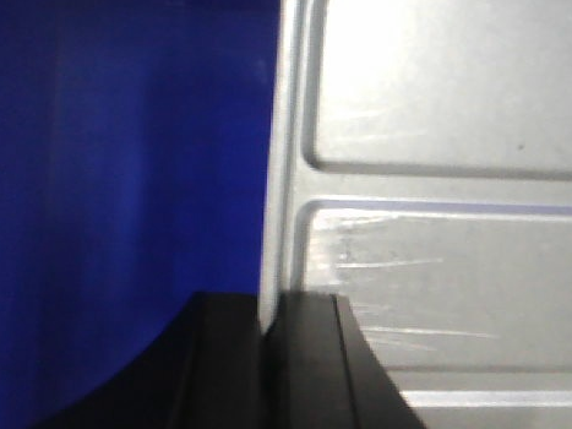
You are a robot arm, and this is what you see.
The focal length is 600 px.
- the silver tray at [467, 184] depth: 0.135 m.
- camera-to-spot at [178, 229] distance: 0.335 m.
- estimated depth of the spot at [184, 421]: 0.074 m.
- the spot at [142, 403] observed depth: 0.073 m.
- the spot at [337, 75] z distance from camera: 0.126 m.
- the spot at [195, 284]/the spot at [538, 321] farther from lens: The spot at [195, 284].
